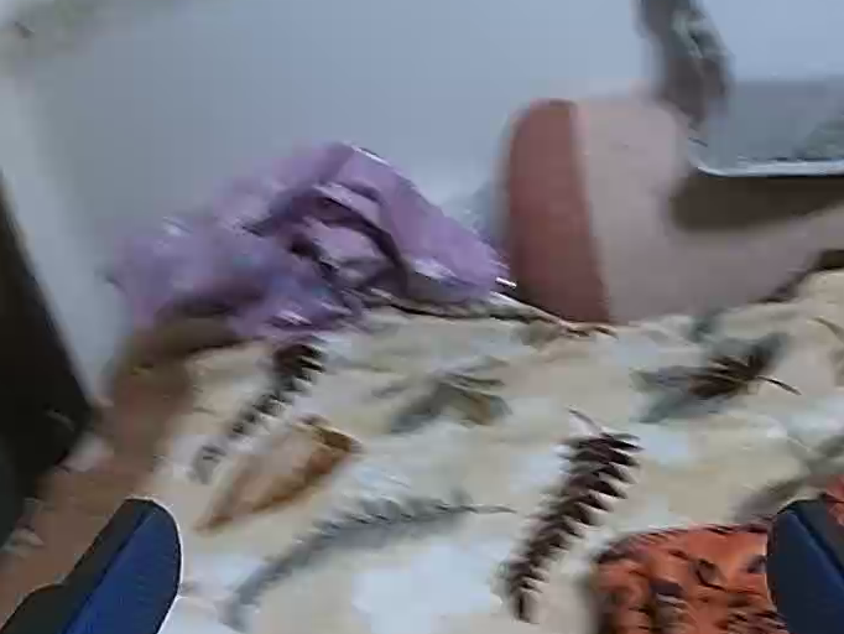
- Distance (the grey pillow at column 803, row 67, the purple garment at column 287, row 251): 0.602 m.
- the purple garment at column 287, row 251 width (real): 0.201 m.
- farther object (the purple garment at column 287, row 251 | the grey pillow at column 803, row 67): The purple garment.
